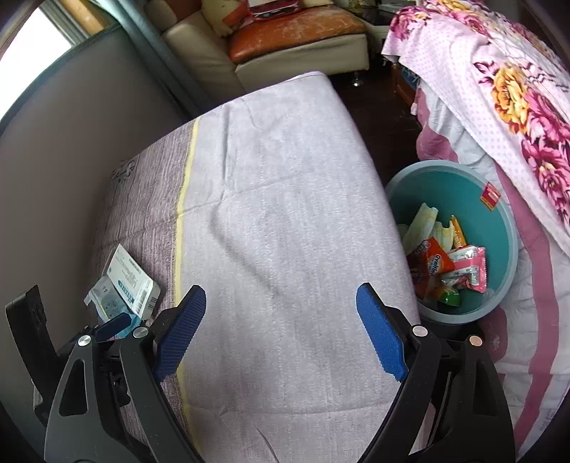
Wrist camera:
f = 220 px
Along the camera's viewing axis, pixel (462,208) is 11.4 inches out.
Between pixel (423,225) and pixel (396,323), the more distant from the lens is pixel (423,225).
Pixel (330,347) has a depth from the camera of 6.8 inches.
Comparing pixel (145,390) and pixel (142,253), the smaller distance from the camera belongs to pixel (145,390).
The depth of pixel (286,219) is 9.1 inches.
